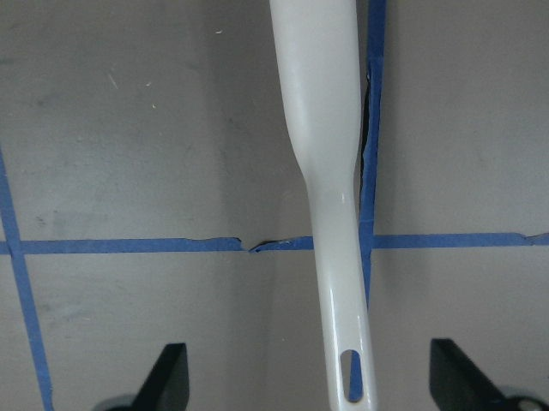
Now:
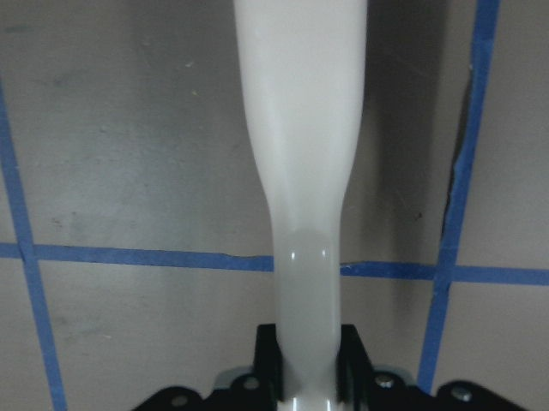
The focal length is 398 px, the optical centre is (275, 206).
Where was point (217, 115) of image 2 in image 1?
[172, 123]
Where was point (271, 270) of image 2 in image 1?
[224, 249]
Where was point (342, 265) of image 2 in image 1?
[283, 240]
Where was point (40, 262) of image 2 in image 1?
[26, 256]
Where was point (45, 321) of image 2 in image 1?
[32, 309]
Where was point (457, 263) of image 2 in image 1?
[374, 233]
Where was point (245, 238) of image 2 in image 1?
[201, 224]
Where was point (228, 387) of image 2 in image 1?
on the gripper
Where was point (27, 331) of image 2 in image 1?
[14, 320]
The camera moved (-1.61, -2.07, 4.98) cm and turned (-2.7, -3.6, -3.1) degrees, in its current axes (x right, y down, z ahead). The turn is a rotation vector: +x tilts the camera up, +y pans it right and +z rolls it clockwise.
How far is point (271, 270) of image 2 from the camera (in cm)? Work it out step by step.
Match in image 1: (224, 249)
Lens distortion: small
With the camera's turn undone = (224, 249) rotated by (2.7, 3.6, 3.1) degrees = (248, 228)
Disparity in y = 228 − 270 = -42 px
Pixels from centre = 228 − 206 = 22 px
Depth = (focal length × move down − pixels from centre × move ahead) ÷ disparity = (398 × (-2.07) − 22 × 4.98) ÷ (-42) = (-823.86 − 109.56) ÷ (-42) = -933.42 ÷ (-42) = 22.2 cm
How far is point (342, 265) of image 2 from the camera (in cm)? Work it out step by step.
Match in image 1: (283, 240)
Lens distortion: small
With the camera's turn undone = (283, 240) rotated by (2.7, 3.6, 3.1) degrees = (307, 222)
Disparity in y = 222 − 265 = -43 px
Pixels from centre = 222 − 206 = 16 px
Depth = (focal length × move down − pixels from centre × move ahead) ÷ disparity = (398 × (-2.07) − 16 × 4.98) ÷ (-43) = (-823.86 − 79.68) ÷ (-43) = -903.54 ÷ (-43) = 21.0 cm
